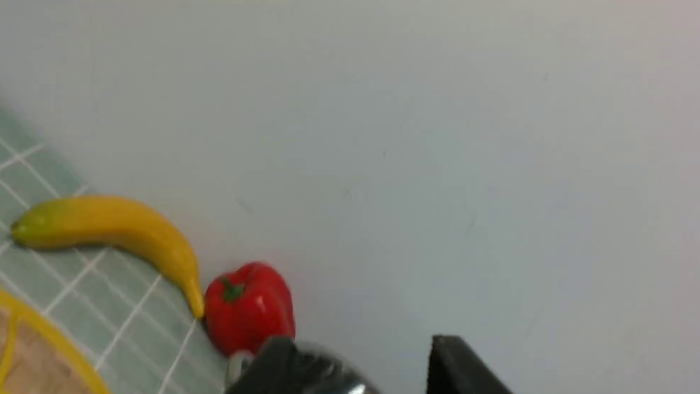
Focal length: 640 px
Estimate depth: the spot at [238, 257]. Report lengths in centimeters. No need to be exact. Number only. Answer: 59
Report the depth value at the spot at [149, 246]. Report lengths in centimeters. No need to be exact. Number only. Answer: 54
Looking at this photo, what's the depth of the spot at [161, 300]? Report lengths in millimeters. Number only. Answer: 529
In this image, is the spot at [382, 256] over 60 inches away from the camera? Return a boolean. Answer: False
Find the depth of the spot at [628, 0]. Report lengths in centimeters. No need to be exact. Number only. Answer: 52
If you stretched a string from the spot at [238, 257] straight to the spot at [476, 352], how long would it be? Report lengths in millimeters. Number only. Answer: 246
